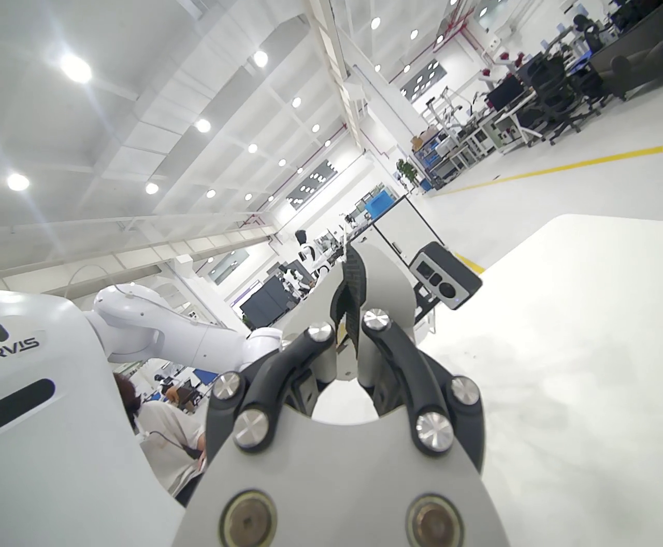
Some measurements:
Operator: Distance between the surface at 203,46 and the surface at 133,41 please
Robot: Approx. 2.3 ft.
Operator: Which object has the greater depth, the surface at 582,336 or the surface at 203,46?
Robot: The surface at 203,46.
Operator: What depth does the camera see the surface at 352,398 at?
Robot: Approx. 1.9 ft.
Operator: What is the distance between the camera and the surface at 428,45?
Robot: Approx. 18.2 ft.
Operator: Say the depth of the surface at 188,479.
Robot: Approx. 3.3 ft.
